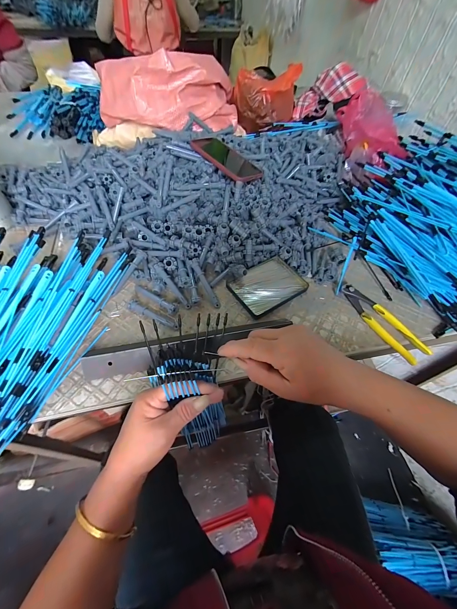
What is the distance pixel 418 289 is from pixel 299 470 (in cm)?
41.6

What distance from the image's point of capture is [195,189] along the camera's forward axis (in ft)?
1.636

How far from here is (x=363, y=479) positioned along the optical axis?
39.11 inches

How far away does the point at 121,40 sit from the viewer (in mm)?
1590

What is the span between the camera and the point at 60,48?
1851 mm

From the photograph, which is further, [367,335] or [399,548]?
[399,548]

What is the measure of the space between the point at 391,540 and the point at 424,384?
476 mm

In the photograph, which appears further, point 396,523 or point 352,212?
point 396,523

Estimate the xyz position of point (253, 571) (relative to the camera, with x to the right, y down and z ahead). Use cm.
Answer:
(2.7, 29.4, 28.1)

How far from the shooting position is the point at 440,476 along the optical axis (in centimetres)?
24.5

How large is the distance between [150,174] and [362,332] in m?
0.494

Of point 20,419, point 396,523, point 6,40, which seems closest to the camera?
point 20,419

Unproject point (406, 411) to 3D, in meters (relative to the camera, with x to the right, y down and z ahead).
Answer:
(0.166, 0.100, 0.239)

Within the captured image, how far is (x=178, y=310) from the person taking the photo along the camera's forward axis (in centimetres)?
44.1

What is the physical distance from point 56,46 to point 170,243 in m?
2.489

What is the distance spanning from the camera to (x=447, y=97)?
73.0cm

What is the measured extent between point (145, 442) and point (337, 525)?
427mm

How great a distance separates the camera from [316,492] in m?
0.486

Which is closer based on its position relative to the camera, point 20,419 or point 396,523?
point 20,419

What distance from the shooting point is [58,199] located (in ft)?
1.885

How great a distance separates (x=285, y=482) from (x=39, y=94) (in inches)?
52.30

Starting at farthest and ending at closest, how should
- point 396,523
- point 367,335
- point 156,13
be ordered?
point 156,13, point 396,523, point 367,335

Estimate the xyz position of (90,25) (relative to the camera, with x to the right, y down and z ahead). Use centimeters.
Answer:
(-99.3, -200.8, 183.5)
